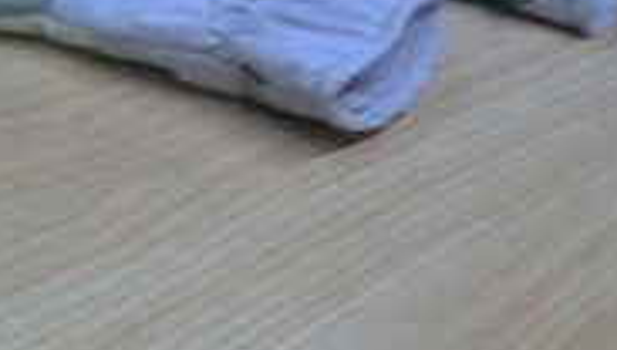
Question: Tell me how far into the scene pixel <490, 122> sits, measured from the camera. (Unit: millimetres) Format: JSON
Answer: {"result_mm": 293}

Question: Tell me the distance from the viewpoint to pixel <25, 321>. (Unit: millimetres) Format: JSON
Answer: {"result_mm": 172}

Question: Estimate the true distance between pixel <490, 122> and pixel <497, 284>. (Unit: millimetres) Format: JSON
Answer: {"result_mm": 98}

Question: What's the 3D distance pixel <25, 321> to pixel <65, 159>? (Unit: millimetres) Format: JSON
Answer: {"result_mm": 77}

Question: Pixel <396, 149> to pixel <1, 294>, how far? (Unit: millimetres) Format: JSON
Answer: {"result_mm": 145}

